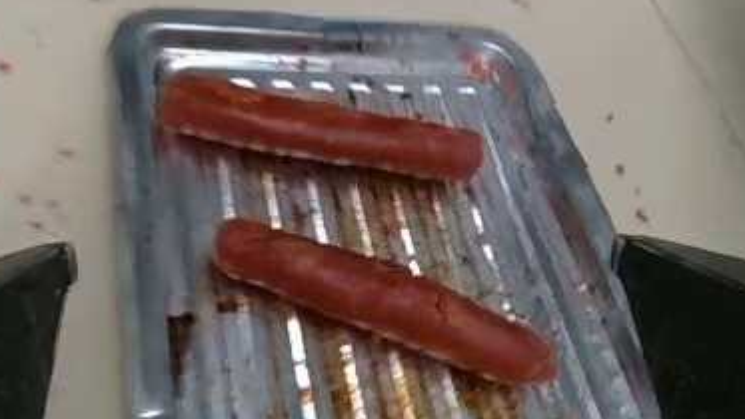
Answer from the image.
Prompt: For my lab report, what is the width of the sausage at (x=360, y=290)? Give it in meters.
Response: Approximately 0.017 meters

